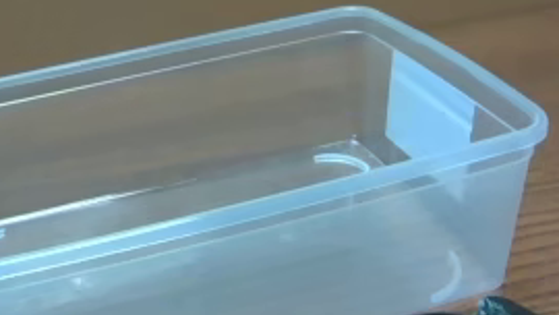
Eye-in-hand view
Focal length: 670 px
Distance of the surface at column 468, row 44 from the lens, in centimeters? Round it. 65 centimeters
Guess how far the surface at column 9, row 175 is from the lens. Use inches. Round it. 17 inches
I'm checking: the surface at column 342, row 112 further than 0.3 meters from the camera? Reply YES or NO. YES
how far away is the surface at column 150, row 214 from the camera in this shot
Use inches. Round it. 17 inches
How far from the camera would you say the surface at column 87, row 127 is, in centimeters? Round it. 43 centimeters
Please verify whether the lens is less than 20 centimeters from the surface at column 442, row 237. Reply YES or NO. NO
